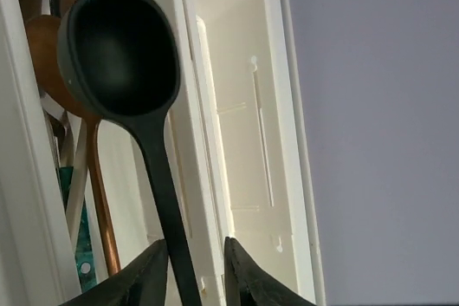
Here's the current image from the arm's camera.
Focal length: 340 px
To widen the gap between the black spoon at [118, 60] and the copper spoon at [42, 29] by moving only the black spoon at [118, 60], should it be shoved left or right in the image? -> Right
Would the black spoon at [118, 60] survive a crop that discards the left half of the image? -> No
